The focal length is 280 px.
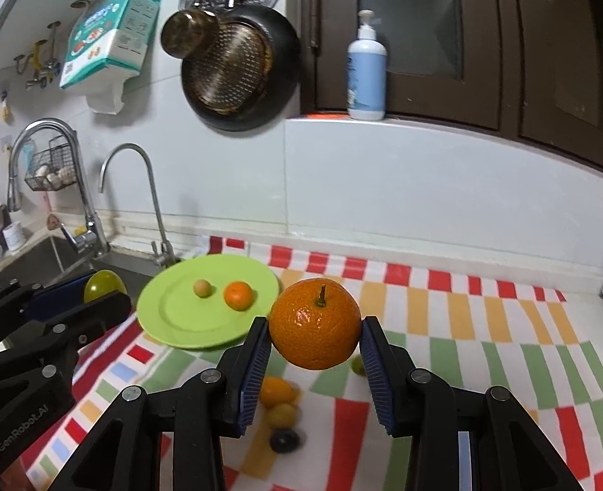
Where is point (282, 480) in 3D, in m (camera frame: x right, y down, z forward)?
(-0.019, 0.200, 0.173)

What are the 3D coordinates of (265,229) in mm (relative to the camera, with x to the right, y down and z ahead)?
(-67, -29, 513)

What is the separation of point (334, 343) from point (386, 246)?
14.90 inches

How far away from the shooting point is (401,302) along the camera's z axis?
1.272ft

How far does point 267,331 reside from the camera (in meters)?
0.111

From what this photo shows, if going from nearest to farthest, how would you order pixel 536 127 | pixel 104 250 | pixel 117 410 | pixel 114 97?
pixel 117 410, pixel 536 127, pixel 114 97, pixel 104 250

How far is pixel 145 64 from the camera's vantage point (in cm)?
41.7

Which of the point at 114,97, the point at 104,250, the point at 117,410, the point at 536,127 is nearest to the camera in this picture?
the point at 117,410

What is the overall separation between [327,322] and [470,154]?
1.274 feet

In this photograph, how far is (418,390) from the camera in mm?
66

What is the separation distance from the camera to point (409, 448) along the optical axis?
19.1cm

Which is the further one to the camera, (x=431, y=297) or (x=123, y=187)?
(x=123, y=187)

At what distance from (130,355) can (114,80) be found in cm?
49.6

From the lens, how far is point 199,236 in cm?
55.0

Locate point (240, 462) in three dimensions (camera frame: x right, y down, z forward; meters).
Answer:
(-0.058, 0.193, 0.188)

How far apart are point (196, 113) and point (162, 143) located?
0.400ft

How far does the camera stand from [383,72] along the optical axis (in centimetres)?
34.8

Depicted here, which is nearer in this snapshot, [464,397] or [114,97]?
[464,397]

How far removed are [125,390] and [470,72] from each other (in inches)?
21.78

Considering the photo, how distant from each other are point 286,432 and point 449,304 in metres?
0.306

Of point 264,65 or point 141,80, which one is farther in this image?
point 141,80

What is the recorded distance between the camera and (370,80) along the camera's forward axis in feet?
1.154

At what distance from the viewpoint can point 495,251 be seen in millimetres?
398
